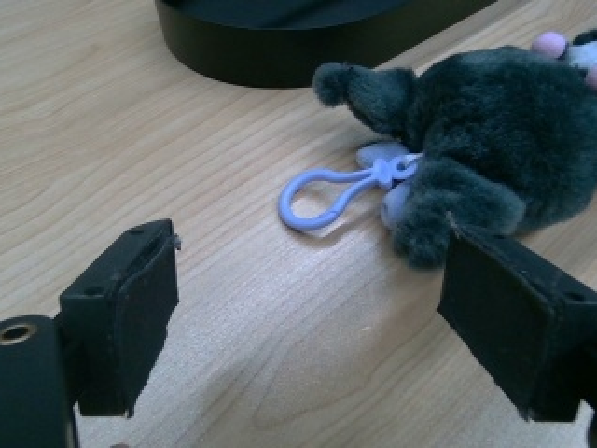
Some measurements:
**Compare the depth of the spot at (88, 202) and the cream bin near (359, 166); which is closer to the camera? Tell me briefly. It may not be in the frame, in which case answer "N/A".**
N/A

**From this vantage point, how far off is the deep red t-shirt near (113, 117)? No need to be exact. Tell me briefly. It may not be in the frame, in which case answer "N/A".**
N/A

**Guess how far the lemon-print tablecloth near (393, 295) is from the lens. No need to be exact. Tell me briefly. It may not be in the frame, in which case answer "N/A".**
N/A

